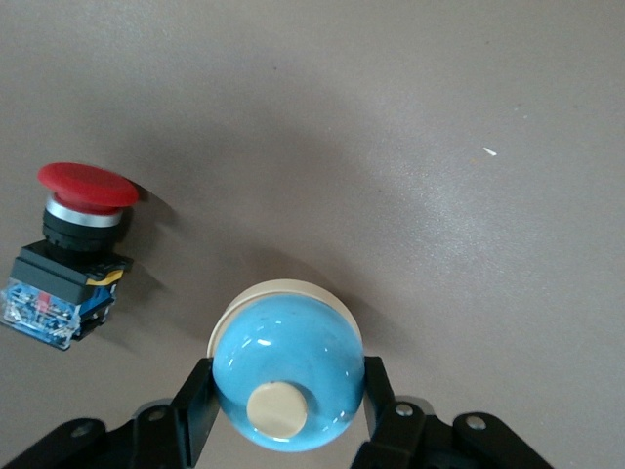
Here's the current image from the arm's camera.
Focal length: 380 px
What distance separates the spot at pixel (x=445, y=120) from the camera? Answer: Its depth is about 6.7 in.
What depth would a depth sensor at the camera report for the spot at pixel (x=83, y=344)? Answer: The camera is 7.8 in from the spot at pixel (x=83, y=344).
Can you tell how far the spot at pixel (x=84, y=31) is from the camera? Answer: It's about 6.8 in away.
